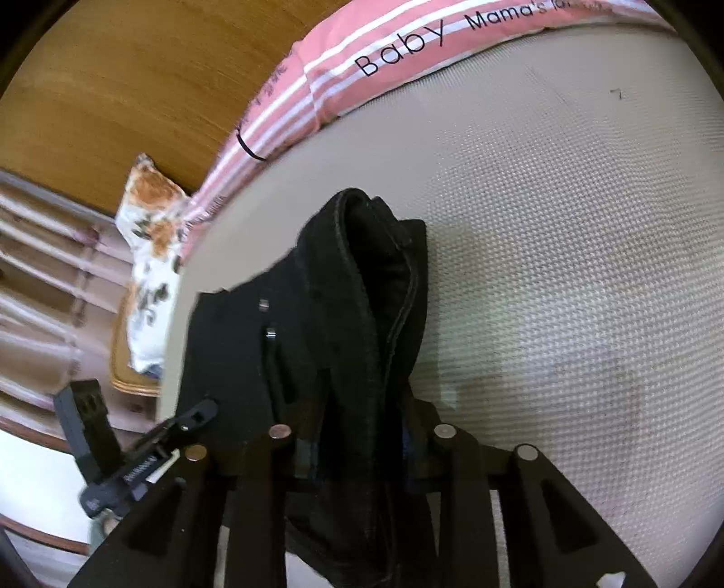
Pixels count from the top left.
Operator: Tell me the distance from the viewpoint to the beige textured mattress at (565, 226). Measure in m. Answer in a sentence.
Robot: From where the picture was taken, the beige textured mattress at (565, 226) is about 0.103 meters away.
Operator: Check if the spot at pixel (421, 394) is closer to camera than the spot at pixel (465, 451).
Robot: no
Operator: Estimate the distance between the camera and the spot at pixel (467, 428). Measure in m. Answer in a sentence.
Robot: The camera is separated from the spot at pixel (467, 428) by 0.109 meters.
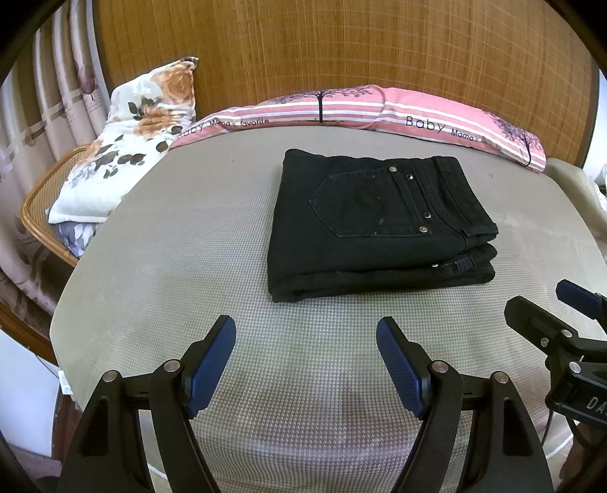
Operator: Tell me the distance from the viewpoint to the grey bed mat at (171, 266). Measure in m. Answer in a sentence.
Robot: From where the picture was taken, the grey bed mat at (171, 266) is about 0.266 meters away.
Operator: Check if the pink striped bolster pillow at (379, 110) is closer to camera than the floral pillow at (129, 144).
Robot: yes
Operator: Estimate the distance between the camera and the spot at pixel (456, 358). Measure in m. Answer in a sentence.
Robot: The camera is separated from the spot at pixel (456, 358) by 0.169 meters.
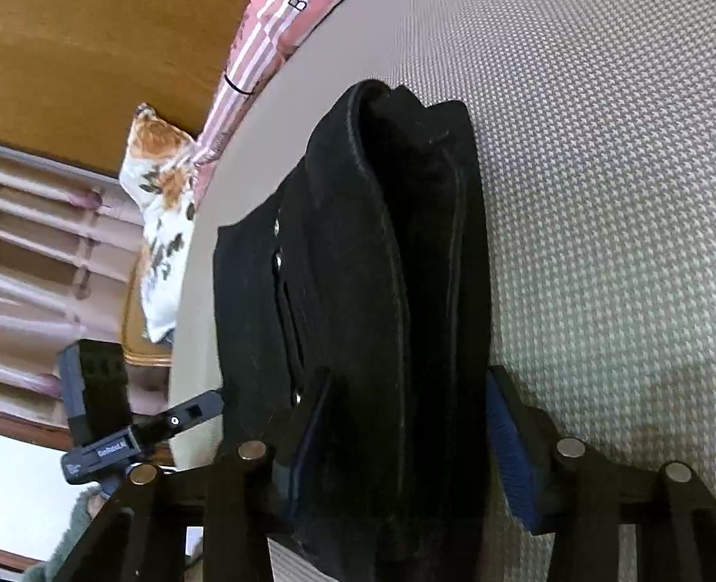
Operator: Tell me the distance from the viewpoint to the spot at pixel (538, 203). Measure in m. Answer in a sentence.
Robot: From where the picture was taken, the spot at pixel (538, 203) is about 0.107 meters away.
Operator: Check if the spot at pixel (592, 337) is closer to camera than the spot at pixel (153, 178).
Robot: yes
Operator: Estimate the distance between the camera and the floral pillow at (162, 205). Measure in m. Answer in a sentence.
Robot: The camera is separated from the floral pillow at (162, 205) by 1.014 meters.
